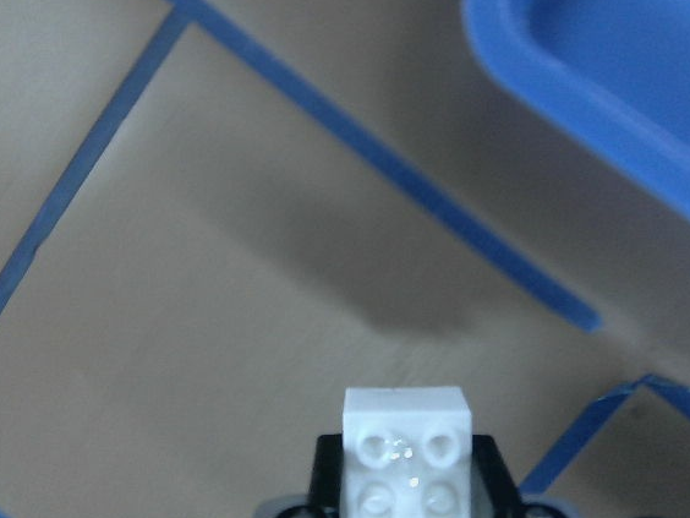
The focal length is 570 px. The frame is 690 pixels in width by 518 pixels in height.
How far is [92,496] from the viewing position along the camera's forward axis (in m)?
0.27

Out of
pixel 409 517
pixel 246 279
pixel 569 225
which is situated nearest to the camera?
pixel 409 517

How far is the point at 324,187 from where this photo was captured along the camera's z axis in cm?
24.1

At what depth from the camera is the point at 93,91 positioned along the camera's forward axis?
254 mm

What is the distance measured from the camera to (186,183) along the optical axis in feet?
0.82

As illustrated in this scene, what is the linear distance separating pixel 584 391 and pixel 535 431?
0.087 feet

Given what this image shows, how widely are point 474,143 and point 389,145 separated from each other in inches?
1.35

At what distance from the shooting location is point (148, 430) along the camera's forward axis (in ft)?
0.87

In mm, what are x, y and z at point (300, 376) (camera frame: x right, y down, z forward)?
(-20, 52, 251)

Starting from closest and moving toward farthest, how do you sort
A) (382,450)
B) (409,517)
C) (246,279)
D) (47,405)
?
(409,517)
(382,450)
(246,279)
(47,405)

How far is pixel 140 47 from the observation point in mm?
248

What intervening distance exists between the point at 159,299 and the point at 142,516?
0.10 meters

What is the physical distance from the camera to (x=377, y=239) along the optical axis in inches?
9.43

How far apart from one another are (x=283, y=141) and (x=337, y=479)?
0.497 ft

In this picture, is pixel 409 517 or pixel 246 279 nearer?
pixel 409 517

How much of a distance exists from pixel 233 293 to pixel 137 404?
7.1 cm

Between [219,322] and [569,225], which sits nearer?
[569,225]

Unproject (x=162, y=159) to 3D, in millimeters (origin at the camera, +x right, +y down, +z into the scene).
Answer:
(-80, -43, 252)

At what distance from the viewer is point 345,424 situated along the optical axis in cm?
14.7

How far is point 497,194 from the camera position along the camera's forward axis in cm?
22.9

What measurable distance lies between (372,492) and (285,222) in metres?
0.13

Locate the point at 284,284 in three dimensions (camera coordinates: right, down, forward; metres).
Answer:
(-0.026, 0.011, 0.248)

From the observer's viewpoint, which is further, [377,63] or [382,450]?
[377,63]
